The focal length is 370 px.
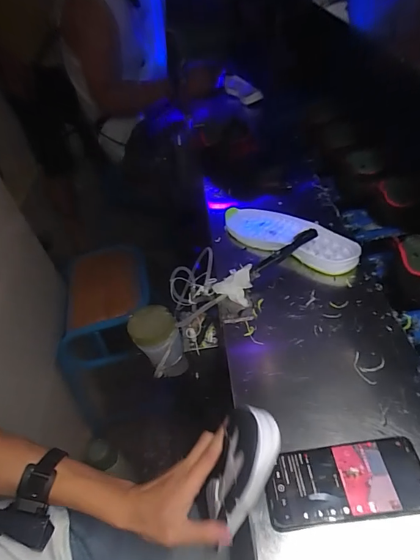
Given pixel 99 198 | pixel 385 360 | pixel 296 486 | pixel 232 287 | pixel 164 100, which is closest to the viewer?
pixel 296 486

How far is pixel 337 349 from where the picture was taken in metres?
0.49

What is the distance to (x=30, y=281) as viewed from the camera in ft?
3.12

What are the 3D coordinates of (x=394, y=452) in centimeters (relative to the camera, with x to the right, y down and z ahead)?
(19.5, 18.3, 37.8)

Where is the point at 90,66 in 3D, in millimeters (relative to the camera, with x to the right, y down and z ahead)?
(-388, -684, 1259)

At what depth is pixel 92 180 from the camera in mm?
1845

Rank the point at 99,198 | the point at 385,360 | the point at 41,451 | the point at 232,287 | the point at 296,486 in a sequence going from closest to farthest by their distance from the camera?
the point at 296,486
the point at 41,451
the point at 385,360
the point at 232,287
the point at 99,198

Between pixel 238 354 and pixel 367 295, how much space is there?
21.8cm

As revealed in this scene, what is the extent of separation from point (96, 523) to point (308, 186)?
716mm

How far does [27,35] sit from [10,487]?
138.7cm

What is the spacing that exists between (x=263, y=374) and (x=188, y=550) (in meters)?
0.24

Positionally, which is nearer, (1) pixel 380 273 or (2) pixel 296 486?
(2) pixel 296 486

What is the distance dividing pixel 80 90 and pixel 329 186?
96.7cm

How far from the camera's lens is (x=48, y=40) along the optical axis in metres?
1.24

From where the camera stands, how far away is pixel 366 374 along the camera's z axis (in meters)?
0.46

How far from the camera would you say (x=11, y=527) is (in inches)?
15.34

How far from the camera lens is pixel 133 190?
5.910 ft

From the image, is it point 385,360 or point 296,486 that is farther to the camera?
point 385,360

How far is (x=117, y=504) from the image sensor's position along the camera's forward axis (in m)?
0.40

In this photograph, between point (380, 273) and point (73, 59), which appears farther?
point (73, 59)

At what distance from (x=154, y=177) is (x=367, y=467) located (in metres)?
1.35

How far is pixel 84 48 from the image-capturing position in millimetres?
1226

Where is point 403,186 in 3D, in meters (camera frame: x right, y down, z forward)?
(0.334, -0.157, 0.661)
